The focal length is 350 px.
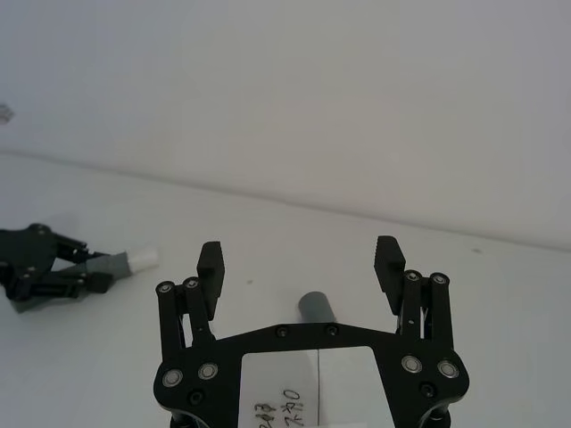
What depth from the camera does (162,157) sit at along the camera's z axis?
497 mm

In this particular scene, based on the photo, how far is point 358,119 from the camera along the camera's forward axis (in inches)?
15.86

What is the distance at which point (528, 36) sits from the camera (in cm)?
32.2

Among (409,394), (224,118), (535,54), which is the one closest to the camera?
(409,394)

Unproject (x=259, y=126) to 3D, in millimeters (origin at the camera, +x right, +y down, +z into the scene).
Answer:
(-35, -110, 437)

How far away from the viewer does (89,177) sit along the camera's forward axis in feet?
1.663

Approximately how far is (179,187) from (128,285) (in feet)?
0.617

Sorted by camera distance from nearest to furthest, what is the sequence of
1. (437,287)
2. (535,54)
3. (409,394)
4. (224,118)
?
(409,394) < (437,287) < (535,54) < (224,118)

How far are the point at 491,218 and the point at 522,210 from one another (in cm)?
3.4

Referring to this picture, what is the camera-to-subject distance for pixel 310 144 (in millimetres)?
435

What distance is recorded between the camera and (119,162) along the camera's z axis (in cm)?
51.8

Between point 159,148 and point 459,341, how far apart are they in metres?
0.429

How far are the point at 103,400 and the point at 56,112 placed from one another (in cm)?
41.1

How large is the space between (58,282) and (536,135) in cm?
48.5

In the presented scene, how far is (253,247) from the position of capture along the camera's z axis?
40.8 centimetres

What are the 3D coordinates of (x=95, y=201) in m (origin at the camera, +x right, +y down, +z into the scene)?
(-0.252, -0.016, 0.456)

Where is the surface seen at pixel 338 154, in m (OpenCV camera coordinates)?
(0.063, -0.073, 0.434)

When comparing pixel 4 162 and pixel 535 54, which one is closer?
pixel 535 54

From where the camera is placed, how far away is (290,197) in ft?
1.612

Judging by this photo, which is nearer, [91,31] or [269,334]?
[269,334]

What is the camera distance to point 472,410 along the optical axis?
252mm

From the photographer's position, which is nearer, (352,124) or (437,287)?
(437,287)

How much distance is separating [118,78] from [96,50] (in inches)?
1.48
